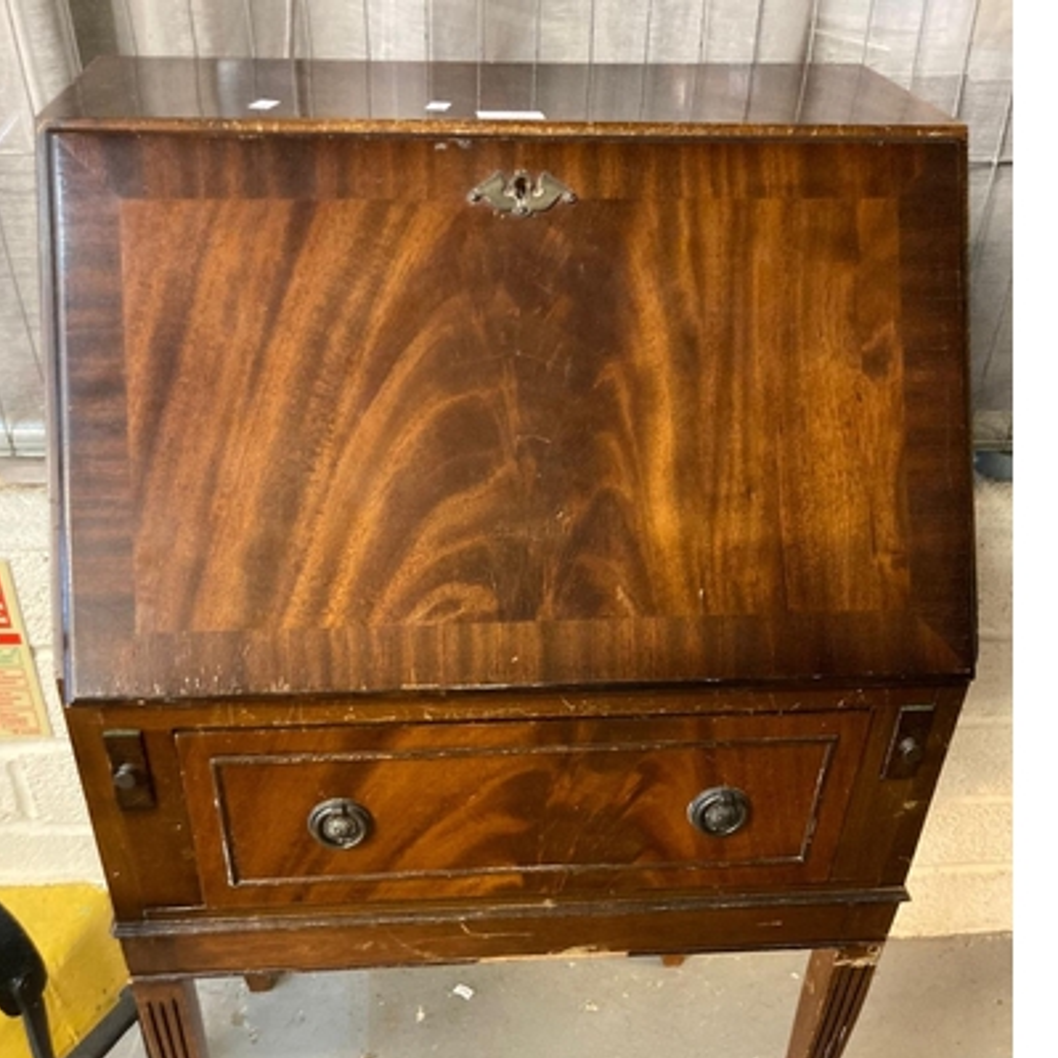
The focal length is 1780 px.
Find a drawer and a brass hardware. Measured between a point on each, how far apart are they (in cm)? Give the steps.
Drawer: pixel (521, 807), depth ~ 137.3 cm
Brass hardware: pixel (521, 192), depth ~ 126.9 cm
Difference in the image plane ~ 44.7 cm
Depth difference = 137.3 - 126.9 = 10.4 cm
Total distance = sqrt(difference in the image plane**2 + depth difference**2) = sqrt(44.7**2 + 10.4**2) = 45.9 cm
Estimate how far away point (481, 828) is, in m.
1.38
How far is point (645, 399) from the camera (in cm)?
129.6
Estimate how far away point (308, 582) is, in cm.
128.4
